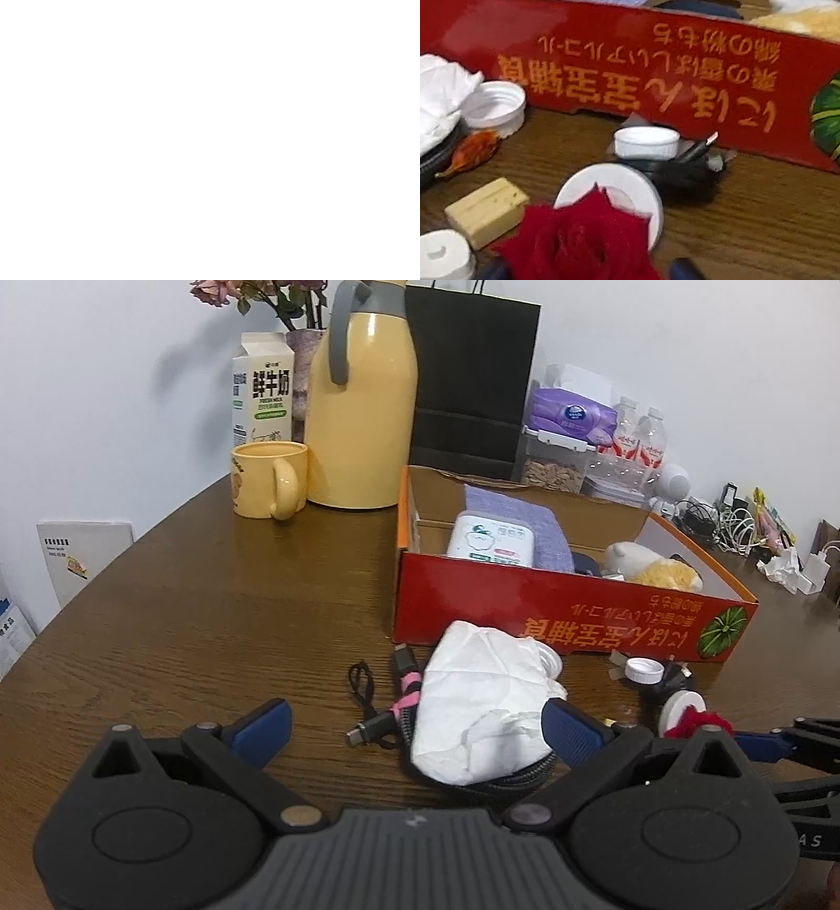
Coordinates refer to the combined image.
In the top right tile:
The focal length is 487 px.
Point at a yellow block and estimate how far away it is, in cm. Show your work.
Position in the image: (488, 211)
Opposite edges: (457, 232), (524, 191)
Apparent size = sqrt((524 - 457)^2 + (232 - 191)^2) = 79 px
Actual size ≈ 3.4 cm
Depth = focal length * actual size / apparent size = 487 * 3.4 / 79 = 21.0 cm
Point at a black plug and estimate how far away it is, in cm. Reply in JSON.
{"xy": [686, 175], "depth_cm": 20.1}
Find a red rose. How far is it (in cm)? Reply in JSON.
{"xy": [583, 257], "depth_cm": 13.2}
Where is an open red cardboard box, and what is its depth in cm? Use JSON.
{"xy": [653, 87], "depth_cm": 23.8}
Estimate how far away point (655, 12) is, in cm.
21.2
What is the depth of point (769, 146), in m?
0.229
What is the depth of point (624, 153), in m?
0.224
